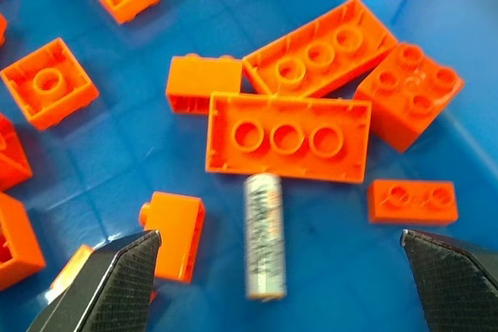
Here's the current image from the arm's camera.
Prompt: Camera-to-battery at <263, 190> range?
a) 13 cm
b) 7 cm
Response: a

Prompt: how big is the battery at <263, 190> lengthwise
Round it.
Response: 5 cm.

Prompt: Does the width of the battery at <263, 190> exceed 3.2 cm?
a) Yes
b) No
Response: b

